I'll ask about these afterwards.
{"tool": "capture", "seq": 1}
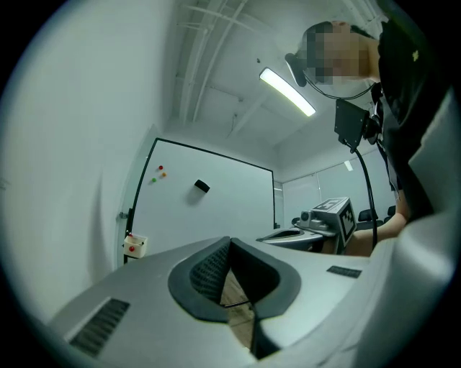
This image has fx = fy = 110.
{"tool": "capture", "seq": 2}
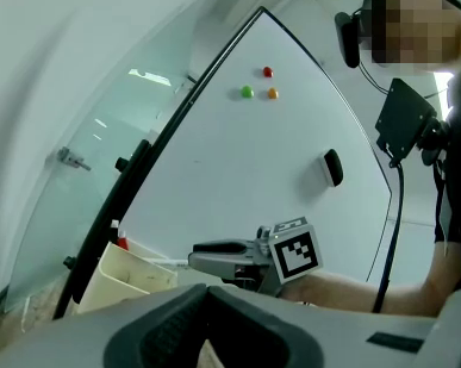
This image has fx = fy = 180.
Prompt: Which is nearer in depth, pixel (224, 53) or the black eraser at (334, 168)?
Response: pixel (224, 53)

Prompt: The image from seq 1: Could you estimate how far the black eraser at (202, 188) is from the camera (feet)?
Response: 2.5 ft

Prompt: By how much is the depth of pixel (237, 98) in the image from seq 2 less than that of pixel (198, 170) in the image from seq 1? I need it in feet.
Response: 1.4 ft

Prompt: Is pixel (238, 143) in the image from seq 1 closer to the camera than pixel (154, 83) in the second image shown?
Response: nope

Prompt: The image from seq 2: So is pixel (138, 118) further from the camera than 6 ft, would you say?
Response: nope

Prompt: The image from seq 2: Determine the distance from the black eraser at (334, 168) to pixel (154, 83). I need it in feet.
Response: 4.4 ft

